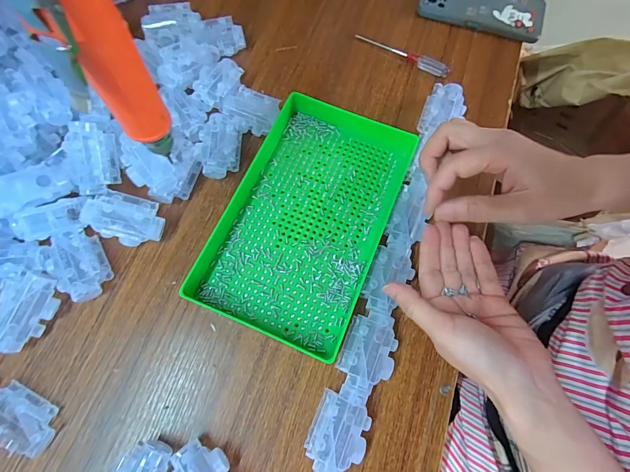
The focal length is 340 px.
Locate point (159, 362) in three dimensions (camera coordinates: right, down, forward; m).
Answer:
(-0.144, 0.117, 0.314)

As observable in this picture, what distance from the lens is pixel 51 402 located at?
29.6cm

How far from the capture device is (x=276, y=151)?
1.234 feet

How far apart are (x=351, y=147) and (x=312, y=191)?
0.232ft

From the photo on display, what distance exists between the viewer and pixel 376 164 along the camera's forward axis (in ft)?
1.24

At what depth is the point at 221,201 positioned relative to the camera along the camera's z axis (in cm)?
37.0

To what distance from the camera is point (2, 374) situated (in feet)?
1.00

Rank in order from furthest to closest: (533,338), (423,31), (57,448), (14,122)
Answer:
(423,31)
(14,122)
(57,448)
(533,338)

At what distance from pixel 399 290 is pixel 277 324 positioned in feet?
0.38

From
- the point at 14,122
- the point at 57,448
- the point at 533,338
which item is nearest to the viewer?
the point at 533,338

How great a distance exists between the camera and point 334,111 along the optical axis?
370 mm

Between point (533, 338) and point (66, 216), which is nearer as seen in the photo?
point (533, 338)

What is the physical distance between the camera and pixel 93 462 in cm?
28.7

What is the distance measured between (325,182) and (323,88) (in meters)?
0.14

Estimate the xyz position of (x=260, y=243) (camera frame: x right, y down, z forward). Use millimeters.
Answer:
(-55, 7, 343)

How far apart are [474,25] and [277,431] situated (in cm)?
53.3

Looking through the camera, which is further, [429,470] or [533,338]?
[429,470]

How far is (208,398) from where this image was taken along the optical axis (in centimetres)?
30.6

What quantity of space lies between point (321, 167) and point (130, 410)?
0.29 metres

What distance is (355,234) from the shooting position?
0.35 metres

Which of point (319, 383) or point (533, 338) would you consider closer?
point (533, 338)

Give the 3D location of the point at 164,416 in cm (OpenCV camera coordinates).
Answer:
(-13.3, 15.9, 29.9)

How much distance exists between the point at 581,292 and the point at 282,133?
33.9cm
